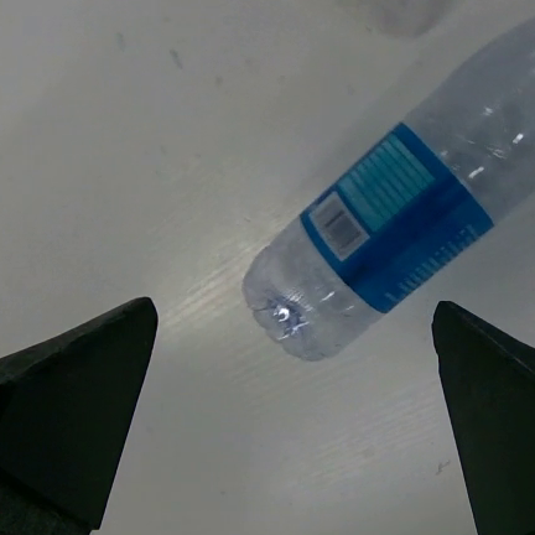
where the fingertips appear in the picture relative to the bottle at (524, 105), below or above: below
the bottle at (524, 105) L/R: right
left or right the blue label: right
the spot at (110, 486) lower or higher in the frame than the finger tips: lower
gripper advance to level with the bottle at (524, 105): 10 centimetres
